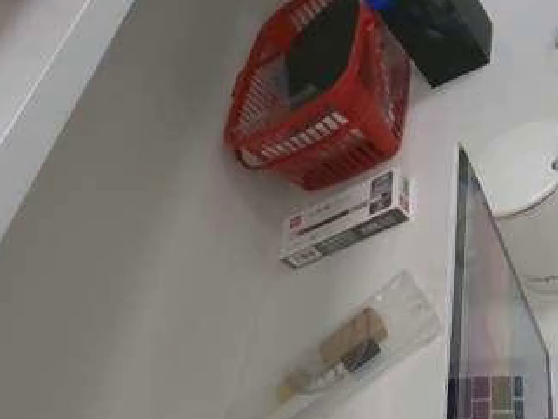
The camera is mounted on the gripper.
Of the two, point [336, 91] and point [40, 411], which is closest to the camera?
point [40, 411]
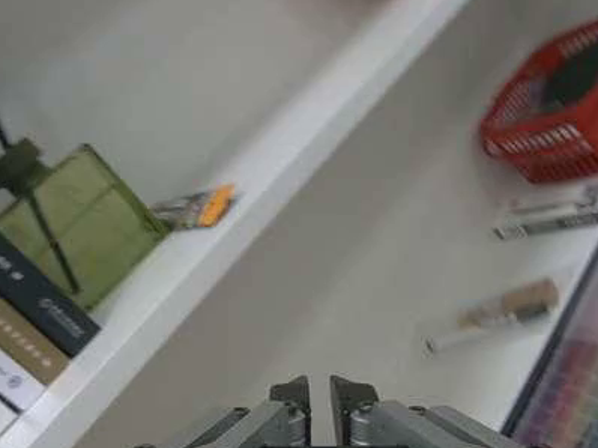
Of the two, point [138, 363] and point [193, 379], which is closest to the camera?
point [138, 363]
